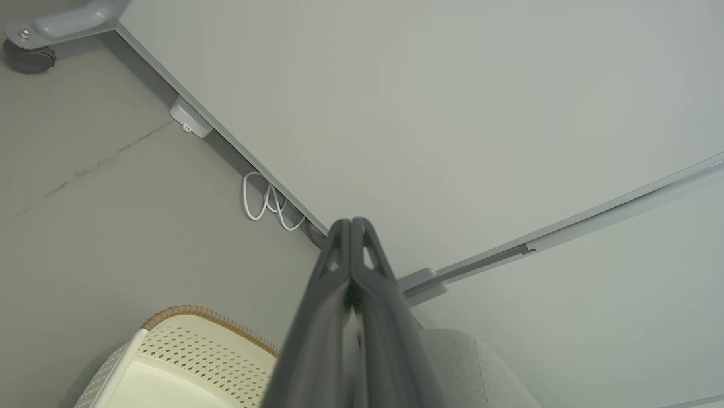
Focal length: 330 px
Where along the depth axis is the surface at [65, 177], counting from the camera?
about 48.6 centimetres
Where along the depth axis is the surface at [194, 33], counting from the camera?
about 61.6 centimetres
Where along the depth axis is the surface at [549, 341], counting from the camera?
about 108.5 centimetres
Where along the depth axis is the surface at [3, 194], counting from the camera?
about 41.1 centimetres
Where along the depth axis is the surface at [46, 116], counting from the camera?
about 50.1 centimetres
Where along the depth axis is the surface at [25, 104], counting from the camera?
about 48.1 centimetres
